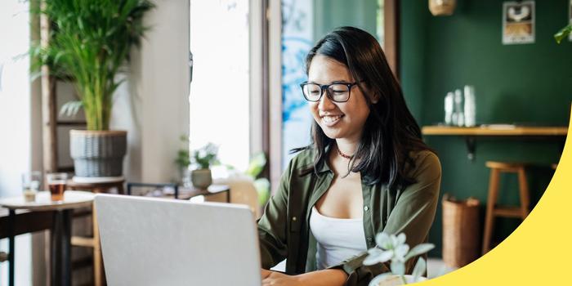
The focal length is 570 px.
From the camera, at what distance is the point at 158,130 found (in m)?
3.59

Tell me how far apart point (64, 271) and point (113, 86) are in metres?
1.07

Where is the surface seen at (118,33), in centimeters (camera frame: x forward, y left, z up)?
(318, 94, 61)

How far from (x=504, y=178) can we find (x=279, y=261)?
375 cm

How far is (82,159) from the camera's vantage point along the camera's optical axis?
10.2 ft

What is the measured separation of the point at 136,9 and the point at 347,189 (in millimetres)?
2240

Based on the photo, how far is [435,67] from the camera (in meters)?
4.87

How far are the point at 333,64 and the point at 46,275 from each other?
2.48m

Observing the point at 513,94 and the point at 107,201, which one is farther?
the point at 513,94

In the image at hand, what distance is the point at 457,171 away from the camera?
4.87 metres

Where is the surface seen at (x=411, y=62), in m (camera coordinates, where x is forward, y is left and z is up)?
(4.87, -1.07, 0.69)

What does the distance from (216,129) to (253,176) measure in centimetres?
51

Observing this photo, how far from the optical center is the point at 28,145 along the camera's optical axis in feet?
10.2

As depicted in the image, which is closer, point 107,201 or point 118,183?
point 107,201

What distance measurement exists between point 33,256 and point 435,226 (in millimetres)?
3213

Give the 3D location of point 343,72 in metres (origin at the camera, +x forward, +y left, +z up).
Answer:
(1.34, -0.14, 0.17)

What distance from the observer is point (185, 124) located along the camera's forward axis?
12.6ft

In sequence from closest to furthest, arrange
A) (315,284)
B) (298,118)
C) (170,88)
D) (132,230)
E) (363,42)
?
(132,230)
(315,284)
(363,42)
(170,88)
(298,118)

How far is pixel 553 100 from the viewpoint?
4594 millimetres

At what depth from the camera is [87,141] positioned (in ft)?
10.1

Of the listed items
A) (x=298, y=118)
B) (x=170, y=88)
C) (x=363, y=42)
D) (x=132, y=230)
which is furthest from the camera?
(x=298, y=118)

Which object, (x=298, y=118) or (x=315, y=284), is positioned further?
(x=298, y=118)

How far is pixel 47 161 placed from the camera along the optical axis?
10.2 feet
